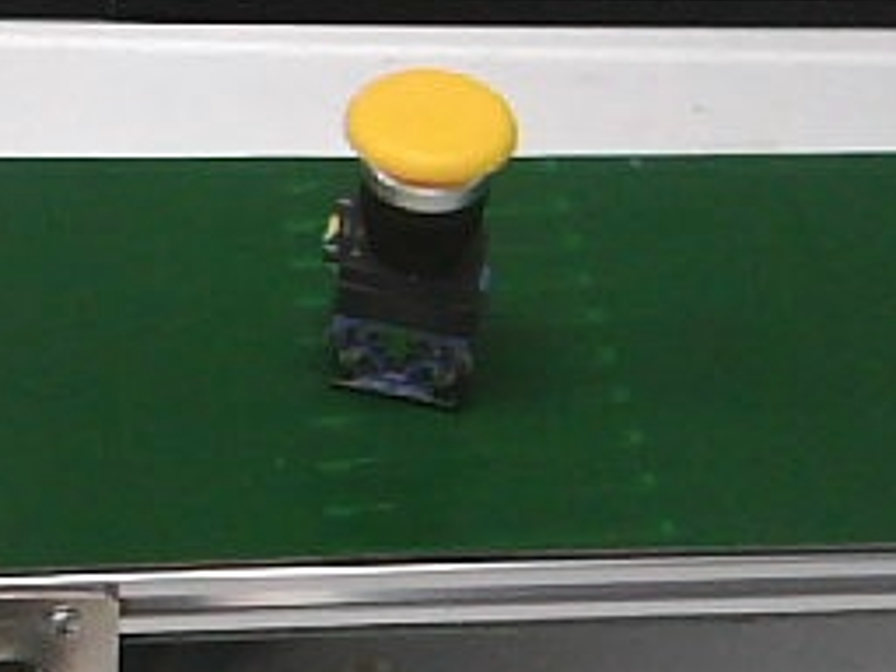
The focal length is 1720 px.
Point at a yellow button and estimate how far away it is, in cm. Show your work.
Pixel: (428, 127)
Edge pixels: (348, 127), (516, 127)
Apparent span = 516 - 348 = 168 px
True span: about 3.8 cm
Depth = focal length * true span / apparent span = 1720 * 3.8 / 168 = 38.9 cm
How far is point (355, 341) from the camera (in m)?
0.416
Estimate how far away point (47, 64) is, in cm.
63.3
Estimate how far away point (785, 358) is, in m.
0.443
